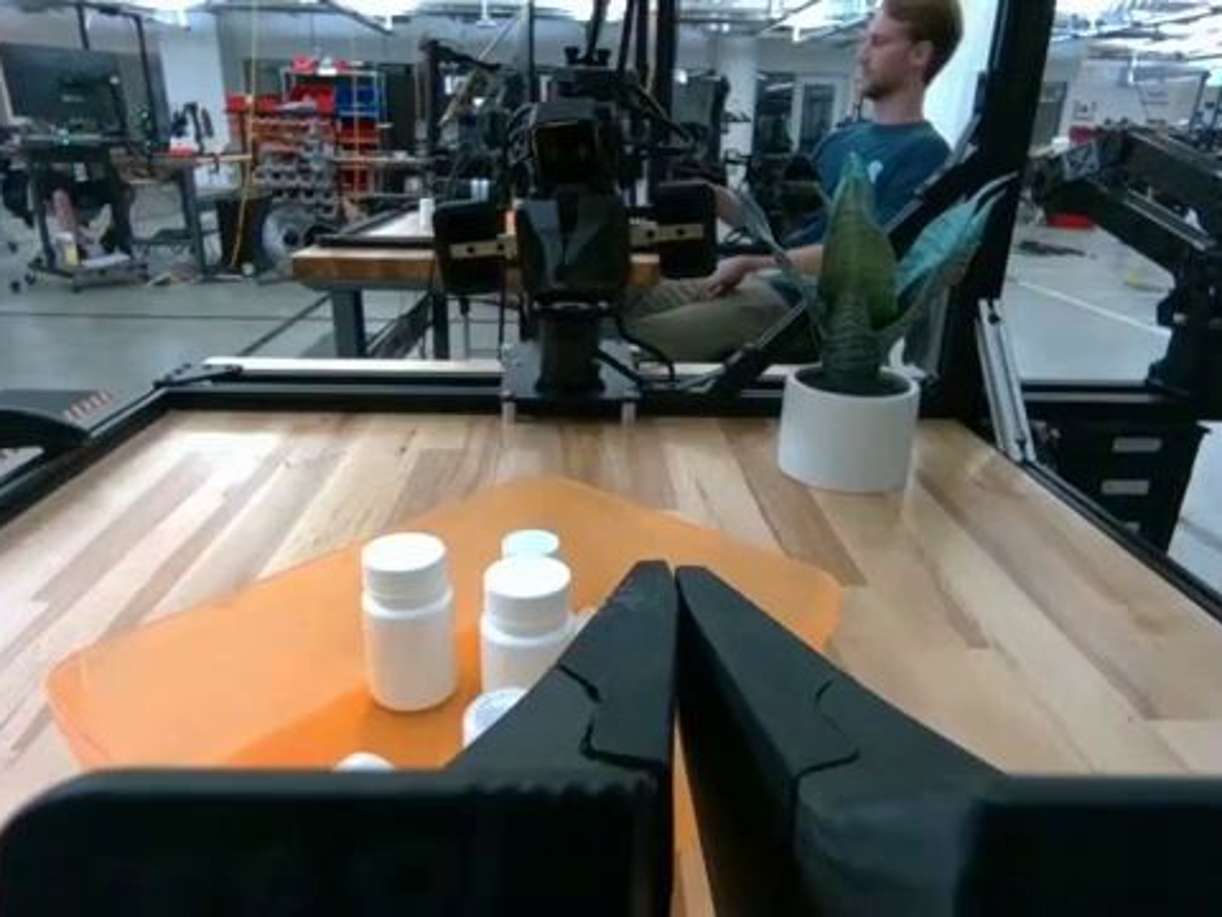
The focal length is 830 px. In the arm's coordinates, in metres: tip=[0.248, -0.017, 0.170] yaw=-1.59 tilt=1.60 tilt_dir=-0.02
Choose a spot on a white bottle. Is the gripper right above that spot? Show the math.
White bottle: pixel (408, 632)
Where the gripper would land: below the picture
Error right in the picture ≈ -0.095 m
Error up in the picture ≈ 0.218 m
Picture right, in the arm's axes = (cos(yaw), sin(yaw)) = (cos(-1.59), sin(-1.59)) = (-0.019, -1.000)
Picture up, in the arm's axes = (-sin(yaw), cos(yaw)) = (1.000, -0.019)
Move = error right * picture right + error up * picture up = -0.095 * (-0.019, -1.000) + 0.218 * (1.000, -0.019) = (0.220, 0.091) m
Goal = tip + move = (0.248, -0.017) + (0.220, 0.091) = (0.468, 0.074) m
Length of the move = sqrt(0.220^2 + 0.091^2) = 0.238 m
Lined up (within 0.02 m)? 0.238 >= 0.02, so no
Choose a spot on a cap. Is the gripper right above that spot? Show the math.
Cap: pixel (403, 571)
Where the gripper would land: below the picture
Error right in the picture ≈ -0.096 m
Error up in the picture ≈ 0.222 m
Picture right, in the arm's axes = (cos(yaw), sin(yaw)) = (cos(-1.59), sin(-1.59)) = (-0.019, -1.000)
Picture up, in the arm's axes = (-sin(yaw), cos(yaw)) = (1.000, -0.019)
Move = error right * picture right + error up * picture up = -0.096 * (-0.019, -1.000) + 0.222 * (1.000, -0.019) = (0.224, 0.092) m
Goal = tip + move = (0.248, -0.017) + (0.224, 0.092) = (0.472, 0.075) m
Length of the move = sqrt(0.224^2 + 0.092^2) = 0.242 m
Lined up (within 0.02 m)? 0.242 >= 0.02, so no
